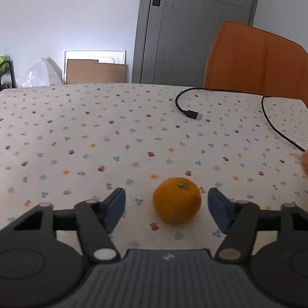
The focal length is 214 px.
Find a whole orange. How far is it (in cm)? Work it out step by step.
Pixel: (176, 200)
Endpoints: (152, 200), (201, 200)
Apparent span = 201 − 152 = 49 px
Physical span ≈ 3.9 cm
Distance from the camera = focal length × physical span ÷ apparent span = 214 × 3.9 ÷ 49 = 17.0 cm
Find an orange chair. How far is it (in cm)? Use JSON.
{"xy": [261, 59], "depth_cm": 61.6}
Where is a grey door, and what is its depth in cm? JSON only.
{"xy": [199, 8], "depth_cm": 131.6}
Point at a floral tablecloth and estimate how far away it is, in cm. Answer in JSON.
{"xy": [84, 137], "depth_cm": 24.4}
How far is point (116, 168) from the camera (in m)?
0.210
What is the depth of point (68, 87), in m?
0.355
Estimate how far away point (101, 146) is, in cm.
23.5
